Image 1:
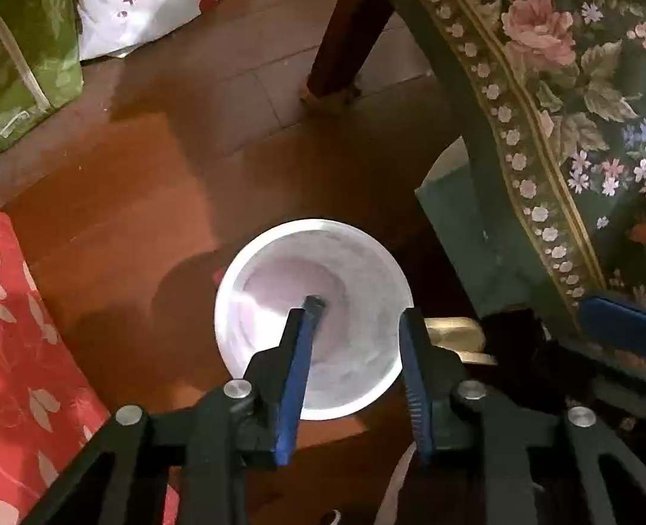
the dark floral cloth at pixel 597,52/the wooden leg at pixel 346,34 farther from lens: the wooden leg
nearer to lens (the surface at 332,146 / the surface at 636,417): the surface at 636,417
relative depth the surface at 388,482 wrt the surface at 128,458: 44.9 cm
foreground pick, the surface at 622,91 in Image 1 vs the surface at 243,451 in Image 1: the surface at 243,451 in Image 1
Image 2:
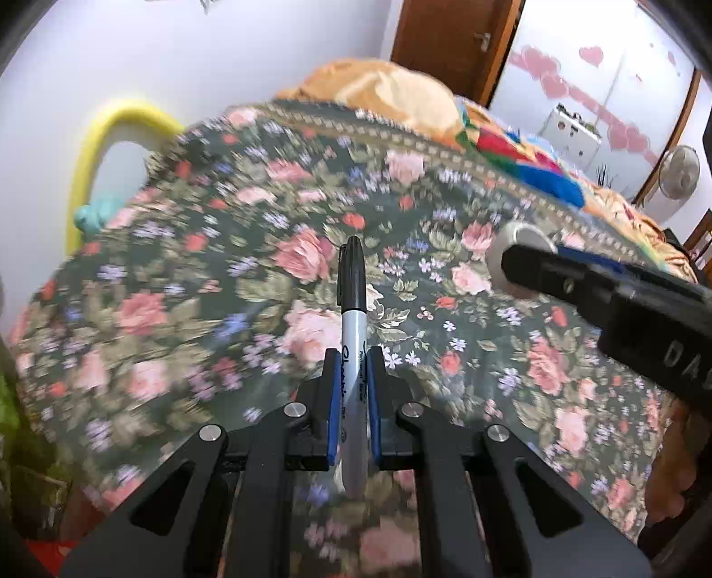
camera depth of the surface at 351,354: 11.8 cm
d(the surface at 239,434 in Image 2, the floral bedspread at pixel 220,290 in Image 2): 16.8 cm
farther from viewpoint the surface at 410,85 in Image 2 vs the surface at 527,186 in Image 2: the surface at 410,85 in Image 2
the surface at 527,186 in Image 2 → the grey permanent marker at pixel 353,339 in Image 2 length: 39.6 cm
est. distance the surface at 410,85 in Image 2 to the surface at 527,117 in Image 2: 155.6 cm
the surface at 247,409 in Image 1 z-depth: 7.8 cm
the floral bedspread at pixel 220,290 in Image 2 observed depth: 21.0 cm
